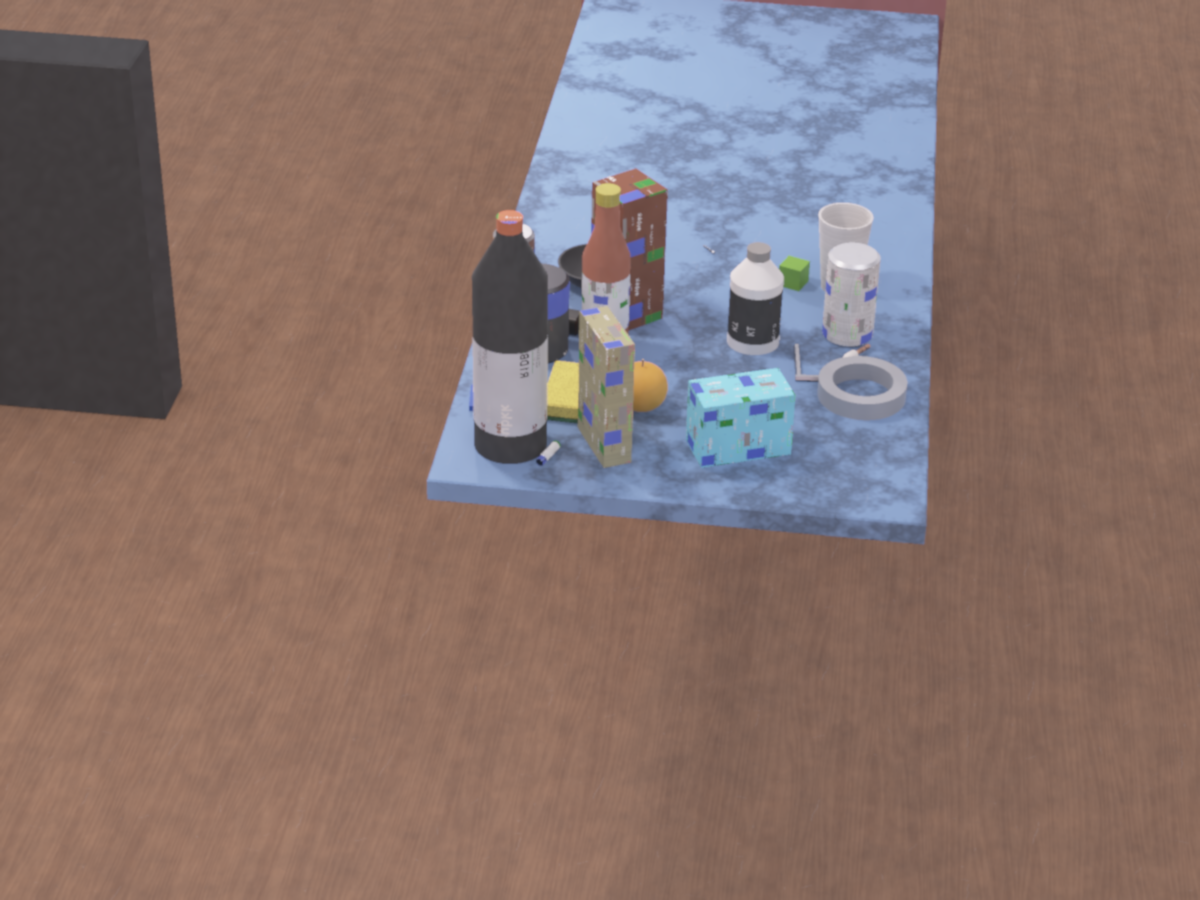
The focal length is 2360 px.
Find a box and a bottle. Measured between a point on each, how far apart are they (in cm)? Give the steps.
Box: at (740, 417), depth ≈ 278.6 cm
Bottle: at (755, 303), depth ≈ 297.9 cm
Gap in the image plane ≈ 15.0 cm
Depth gap = 297.9 - 278.6 = 19.3 cm
Total distance = √(gap in the image plane² + depth gap²) = √(15.0² + 19.3²) = 24.4 cm
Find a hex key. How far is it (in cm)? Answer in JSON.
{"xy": [799, 368], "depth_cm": 298.4}
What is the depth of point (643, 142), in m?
3.505
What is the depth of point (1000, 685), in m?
3.857
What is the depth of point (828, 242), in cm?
310.2
